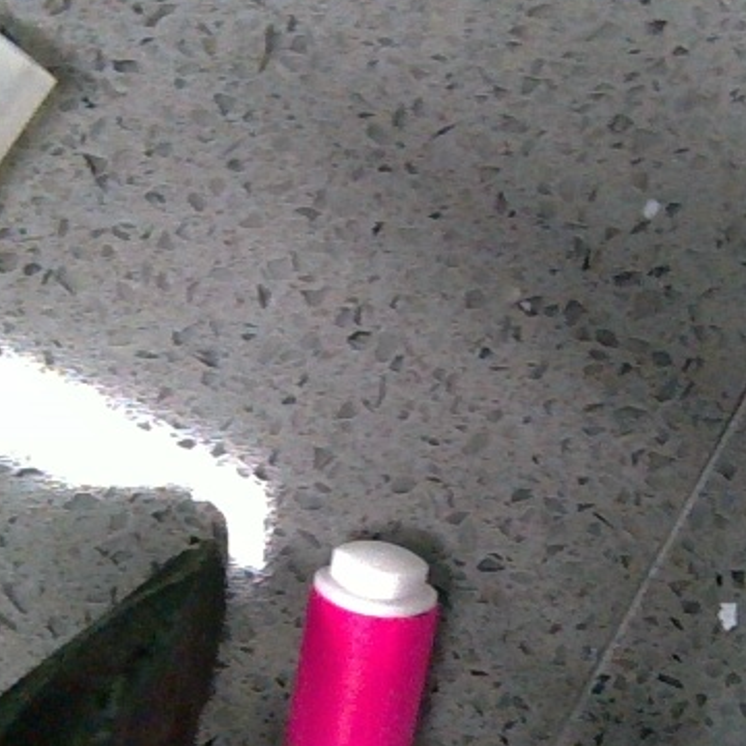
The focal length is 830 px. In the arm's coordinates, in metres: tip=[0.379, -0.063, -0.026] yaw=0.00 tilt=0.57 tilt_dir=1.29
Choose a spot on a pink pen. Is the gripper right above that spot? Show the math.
Pink pen: pixel (353, 734)
Going straight down, the gripper lands at: (484, 586)
Gap right in the image ≈ -0.018 m
Gap up in the image ≈ -0.015 m
Image right, in the arm's axes = (cos(yaw), sin(yaw)) = (cos(0.00), sin(0.00)) = (1.000, 0.000)
Image up, in the arm's axes = (-sin(yaw), cos(yaw)) = (0.000, 1.000)
Move = gap right * image right + gap up * image up = -0.018 * (1.000, 0.000) + (-0.015) * (0.000, 1.000) = (-0.018, -0.015) m
Target = tip + move = (0.379, -0.063) + (-0.018, -0.015) = (0.361, -0.078) m
Length of the move = sqrt((-0.018)^2 + (-0.015)^2) = 0.023 m
Lined up (within 0.02 m)? 0.023 >= 0.02, so no
